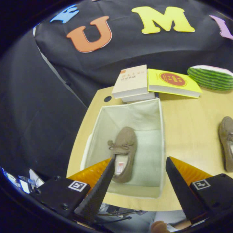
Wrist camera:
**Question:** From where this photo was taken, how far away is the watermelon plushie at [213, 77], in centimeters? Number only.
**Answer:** 31.1

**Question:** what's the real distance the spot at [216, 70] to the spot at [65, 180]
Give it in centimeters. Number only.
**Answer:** 65.8

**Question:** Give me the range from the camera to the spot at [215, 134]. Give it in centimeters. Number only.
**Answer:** 25.7

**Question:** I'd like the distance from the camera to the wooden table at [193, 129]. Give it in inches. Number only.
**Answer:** 12.5

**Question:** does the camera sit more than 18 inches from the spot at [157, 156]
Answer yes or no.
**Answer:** No

